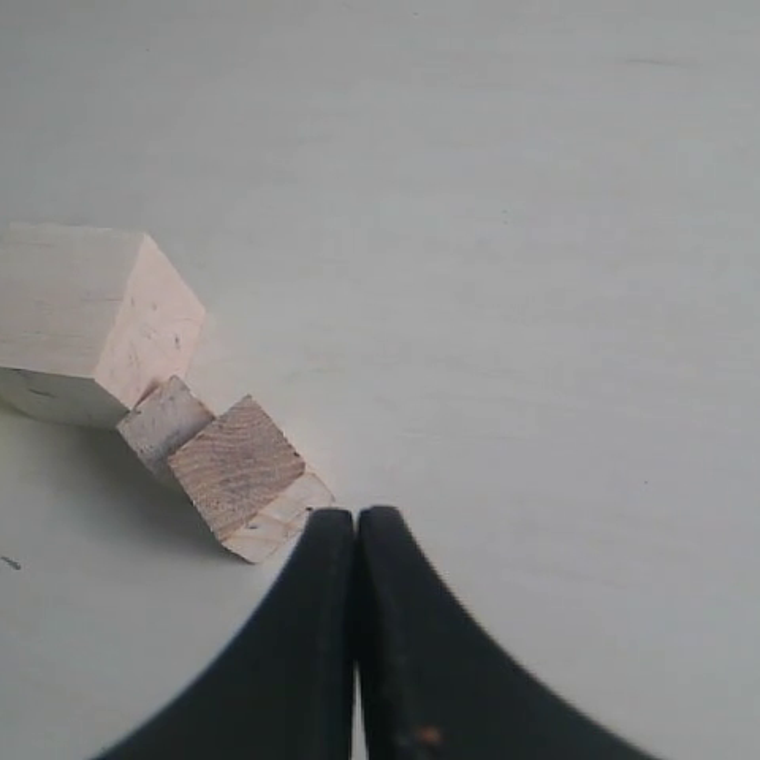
### Along the approach direction, how far is the pale wooden cube at (x=83, y=320) past the fingertips?
Options: 16 in | 26 in | 10 in | 6 in
10 in

### How big is the sideways gap from the hand to the pale wooden cube at (x=83, y=320), and which way?
Options: right 5 in | left 5 in
left 5 in

